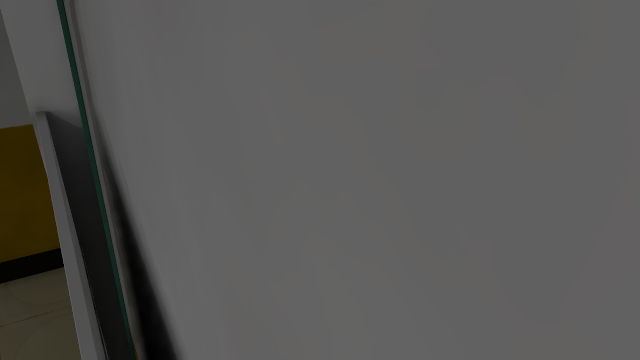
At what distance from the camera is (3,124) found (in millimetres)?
2357

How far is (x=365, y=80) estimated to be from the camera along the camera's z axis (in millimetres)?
108

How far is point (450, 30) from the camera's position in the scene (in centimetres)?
8.2

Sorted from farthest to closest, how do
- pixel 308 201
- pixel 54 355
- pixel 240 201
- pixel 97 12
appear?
pixel 54 355
pixel 97 12
pixel 240 201
pixel 308 201

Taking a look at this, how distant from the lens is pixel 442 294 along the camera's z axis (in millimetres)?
100

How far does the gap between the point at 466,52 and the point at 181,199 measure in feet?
0.895

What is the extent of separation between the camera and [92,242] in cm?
100.2

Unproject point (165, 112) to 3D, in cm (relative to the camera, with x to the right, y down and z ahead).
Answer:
(-9.5, -4.2, 31.1)

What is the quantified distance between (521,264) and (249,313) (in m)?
0.176

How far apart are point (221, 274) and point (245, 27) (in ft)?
0.492

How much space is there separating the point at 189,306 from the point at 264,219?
23.8cm

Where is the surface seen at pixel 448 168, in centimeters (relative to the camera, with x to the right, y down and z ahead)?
(2.3, -0.2, 9.0)

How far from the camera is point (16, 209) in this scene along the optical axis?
263.4 centimetres

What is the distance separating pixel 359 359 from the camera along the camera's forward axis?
0.460ft

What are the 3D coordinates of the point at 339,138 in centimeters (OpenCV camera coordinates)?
(0.5, -1.0, 12.3)

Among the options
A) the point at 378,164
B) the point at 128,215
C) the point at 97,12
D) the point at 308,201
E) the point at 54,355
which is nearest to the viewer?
the point at 378,164

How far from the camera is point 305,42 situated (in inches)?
5.04

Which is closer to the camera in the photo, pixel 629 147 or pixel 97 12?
pixel 629 147

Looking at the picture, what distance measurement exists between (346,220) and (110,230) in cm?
130.3

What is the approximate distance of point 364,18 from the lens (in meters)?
0.103

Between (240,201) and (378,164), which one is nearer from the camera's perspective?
(378,164)

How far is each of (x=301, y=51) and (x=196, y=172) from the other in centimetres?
15.5

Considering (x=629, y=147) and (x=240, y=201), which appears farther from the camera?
(x=240, y=201)
